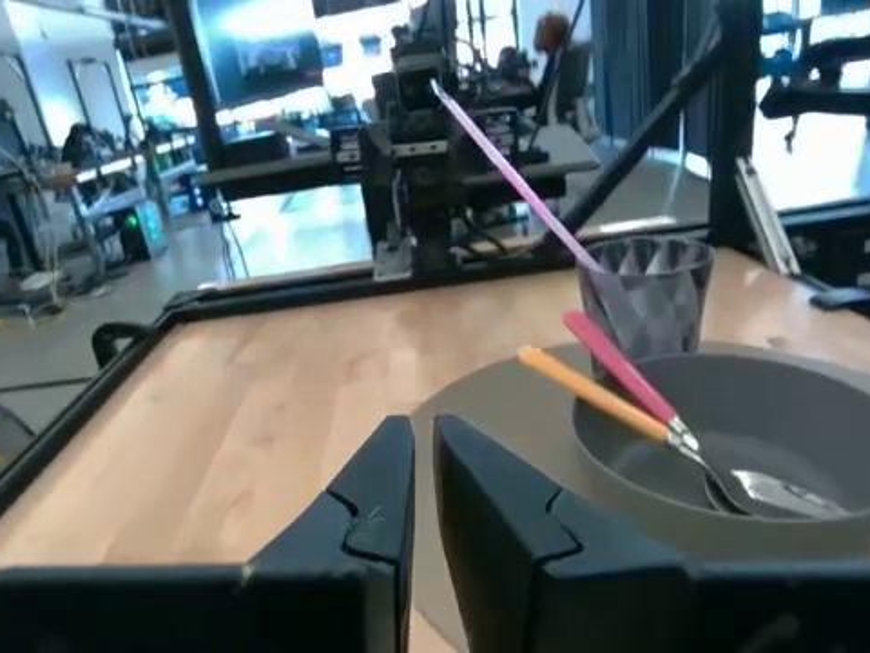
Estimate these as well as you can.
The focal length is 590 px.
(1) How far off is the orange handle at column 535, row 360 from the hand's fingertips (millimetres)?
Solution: 274
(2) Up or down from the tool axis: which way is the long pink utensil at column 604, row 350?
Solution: down
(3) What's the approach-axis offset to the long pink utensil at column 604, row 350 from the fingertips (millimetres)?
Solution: 256
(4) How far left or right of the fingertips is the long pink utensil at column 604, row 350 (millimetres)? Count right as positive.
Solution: 145
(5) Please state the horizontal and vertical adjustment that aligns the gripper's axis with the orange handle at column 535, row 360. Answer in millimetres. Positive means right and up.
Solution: (97, -85)
